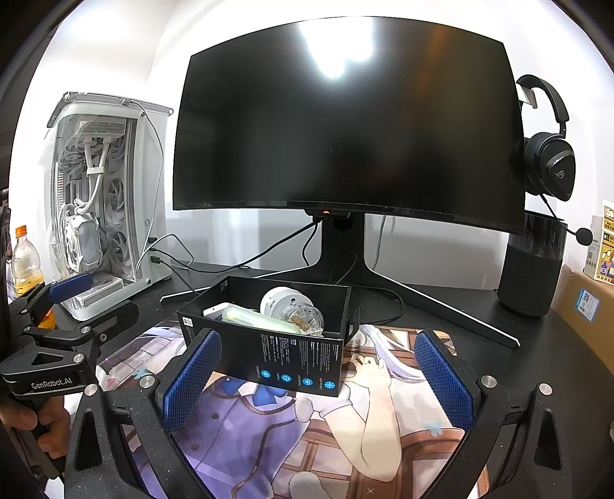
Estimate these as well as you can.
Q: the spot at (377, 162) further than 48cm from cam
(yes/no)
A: No.
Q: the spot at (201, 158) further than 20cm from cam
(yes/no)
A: Yes.
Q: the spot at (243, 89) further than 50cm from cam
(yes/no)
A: No.
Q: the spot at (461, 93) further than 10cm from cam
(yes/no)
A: Yes.
